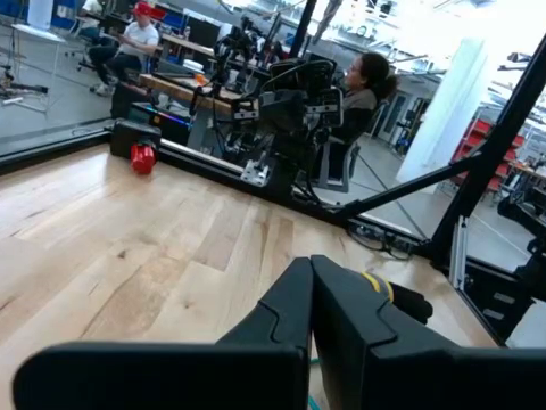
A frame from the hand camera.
Q1. Quick one: the spot at pixel (56, 197) nearer the lens than the spot at pixel (30, 296)? Yes or no?
A1. no

Q2. Which is at a greater distance from the camera, the spot at pixel (233, 90) or the spot at pixel (263, 126)?
A2. spot at pixel (233, 90)

Q3. Could you figure out which of the spot at pixel (354, 342) and the spot at pixel (497, 382) is farther away?
A3. spot at pixel (354, 342)

Q4. How far from the spot at pixel (497, 382) is the spot at pixel (233, 90) in inches? A rough figure will do. Number only.
A4. 103

